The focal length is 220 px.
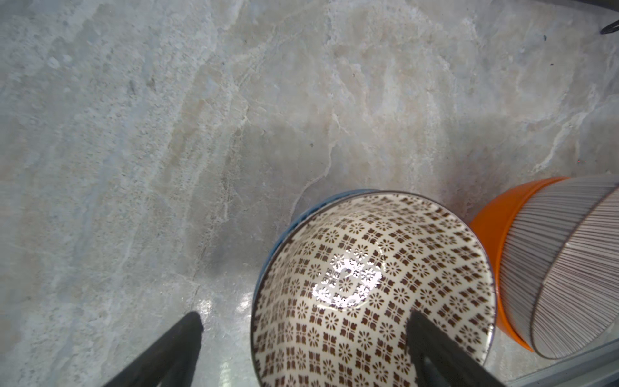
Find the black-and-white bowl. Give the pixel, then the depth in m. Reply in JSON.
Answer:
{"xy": [351, 268], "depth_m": 0.156}

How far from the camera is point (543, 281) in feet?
0.370

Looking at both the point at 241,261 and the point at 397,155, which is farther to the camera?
the point at 397,155

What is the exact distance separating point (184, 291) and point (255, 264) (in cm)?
4.9

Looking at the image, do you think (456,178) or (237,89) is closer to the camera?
(237,89)

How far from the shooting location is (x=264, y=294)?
3.69 inches

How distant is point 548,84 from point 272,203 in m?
0.288

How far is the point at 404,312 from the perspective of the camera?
14.5cm

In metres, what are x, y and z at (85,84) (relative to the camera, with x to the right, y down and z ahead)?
(-0.132, -0.064, 0.131)

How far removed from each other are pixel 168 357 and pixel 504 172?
0.279m

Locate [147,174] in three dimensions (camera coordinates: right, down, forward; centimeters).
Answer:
(-10.2, -1.4, 14.0)

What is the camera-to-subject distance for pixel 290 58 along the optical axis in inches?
6.18

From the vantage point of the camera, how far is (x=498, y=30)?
19.6 centimetres

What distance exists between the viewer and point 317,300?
0.495 ft

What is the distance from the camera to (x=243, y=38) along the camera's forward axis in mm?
149

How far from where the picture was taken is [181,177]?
145 mm

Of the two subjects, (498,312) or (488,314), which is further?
(498,312)

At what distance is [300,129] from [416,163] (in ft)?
0.336
